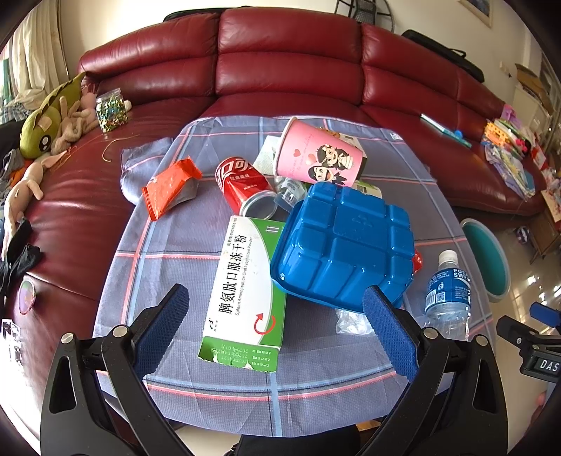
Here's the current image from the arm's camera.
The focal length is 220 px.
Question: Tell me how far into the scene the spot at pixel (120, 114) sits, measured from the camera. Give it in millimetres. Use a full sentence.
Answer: The spot at pixel (120, 114) sits 525 millimetres from the camera.

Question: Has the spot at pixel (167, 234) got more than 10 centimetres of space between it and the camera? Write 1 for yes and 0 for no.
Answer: 1

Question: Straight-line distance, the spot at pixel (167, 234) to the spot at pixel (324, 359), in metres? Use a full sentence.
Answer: The estimated distance from the spot at pixel (324, 359) to the spot at pixel (167, 234) is 0.250 metres.

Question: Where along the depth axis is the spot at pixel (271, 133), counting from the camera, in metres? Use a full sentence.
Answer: The camera sees the spot at pixel (271, 133) at a depth of 0.454 metres.

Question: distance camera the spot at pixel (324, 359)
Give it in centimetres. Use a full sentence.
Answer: From the viewpoint of this photo, the spot at pixel (324, 359) is 18.7 centimetres away.

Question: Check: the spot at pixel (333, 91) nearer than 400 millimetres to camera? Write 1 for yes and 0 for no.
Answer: 0

